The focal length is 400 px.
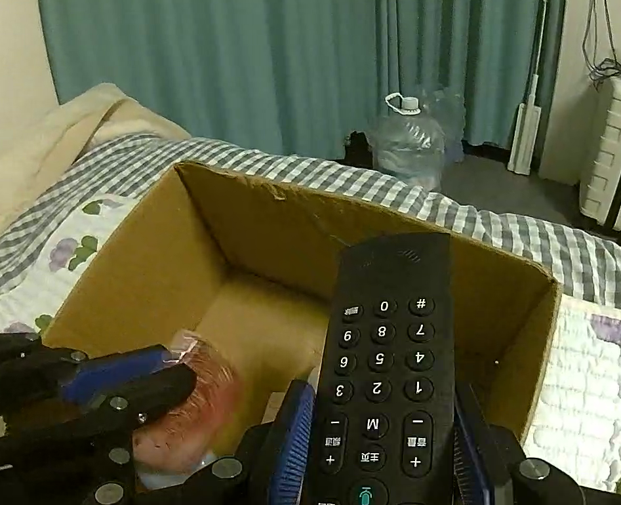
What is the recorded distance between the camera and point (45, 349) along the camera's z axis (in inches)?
5.96

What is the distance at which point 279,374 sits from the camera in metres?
0.26

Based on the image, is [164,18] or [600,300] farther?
[164,18]

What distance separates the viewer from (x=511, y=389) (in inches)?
6.51

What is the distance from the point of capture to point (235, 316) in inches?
11.37

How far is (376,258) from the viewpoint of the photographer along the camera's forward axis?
0.14 meters

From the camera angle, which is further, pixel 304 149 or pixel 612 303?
pixel 304 149

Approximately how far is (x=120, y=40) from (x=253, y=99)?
0.57m

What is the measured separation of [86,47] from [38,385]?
42.36 inches

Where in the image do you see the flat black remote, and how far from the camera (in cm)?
[381,437], 9.5 cm

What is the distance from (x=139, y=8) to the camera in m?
0.95

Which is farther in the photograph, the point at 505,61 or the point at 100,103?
the point at 505,61

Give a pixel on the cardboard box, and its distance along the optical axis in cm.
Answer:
[250,233], 25.6 cm

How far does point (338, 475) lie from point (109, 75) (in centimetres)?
120.5

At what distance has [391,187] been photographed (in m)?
0.39

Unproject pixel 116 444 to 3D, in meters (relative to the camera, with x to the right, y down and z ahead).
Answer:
(-0.069, 0.062, 0.115)

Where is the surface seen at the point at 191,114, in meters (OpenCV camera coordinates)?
(-0.404, -0.454, 1.248)

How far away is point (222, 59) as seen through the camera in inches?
48.83

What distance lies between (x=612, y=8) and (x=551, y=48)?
368 mm
